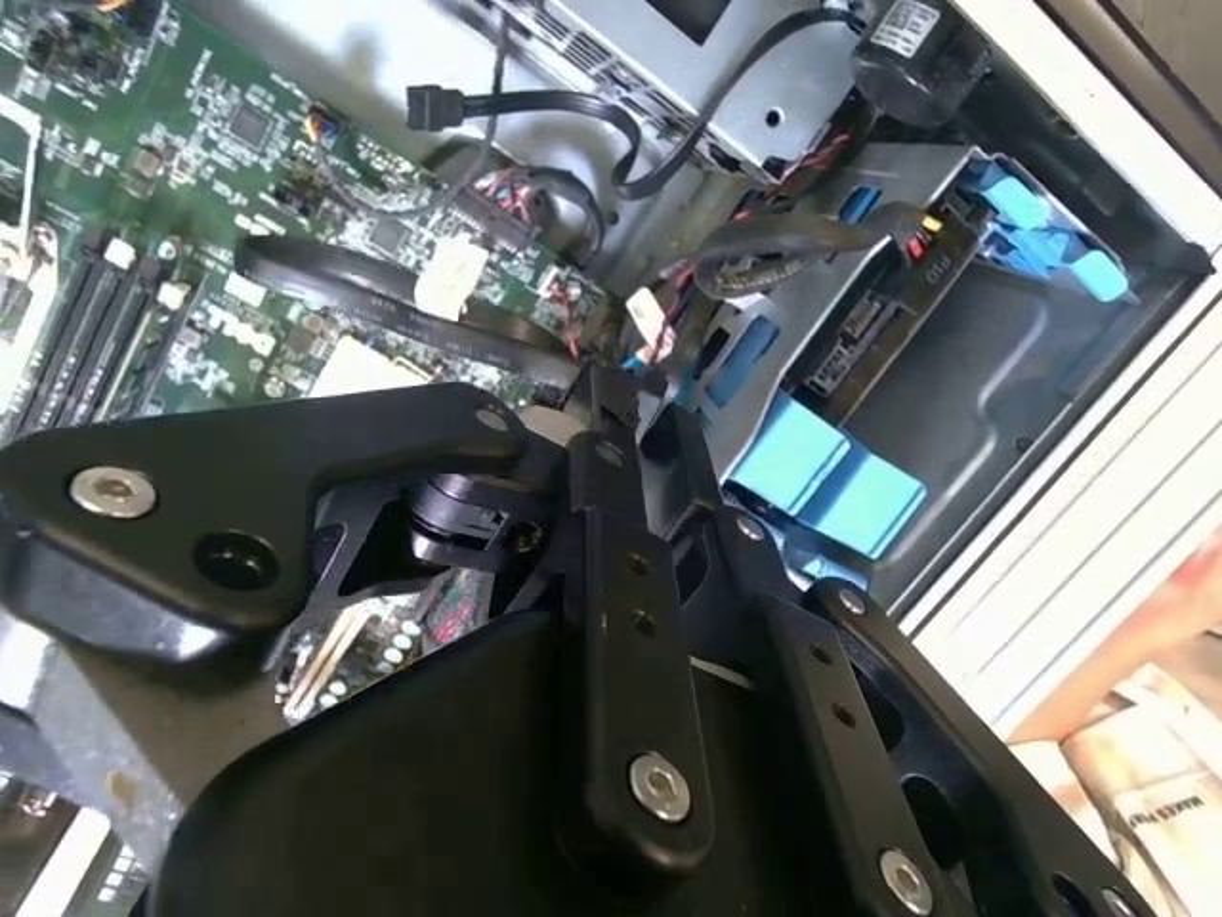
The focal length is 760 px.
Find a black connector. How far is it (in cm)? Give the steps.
Location: (434, 109)
Edges: (407, 108), (464, 108)
Size in the image = 464 − 407 = 57 px
True size ≈ 1.9 cm
Distance = focal length × true size / size in the image = 760 × 1.9 / 57 = 25.3 cm
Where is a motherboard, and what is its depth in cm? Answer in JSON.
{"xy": [155, 144], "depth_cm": 26.6}
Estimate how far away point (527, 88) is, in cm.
28.0
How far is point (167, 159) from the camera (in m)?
0.27
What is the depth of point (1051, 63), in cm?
15.6
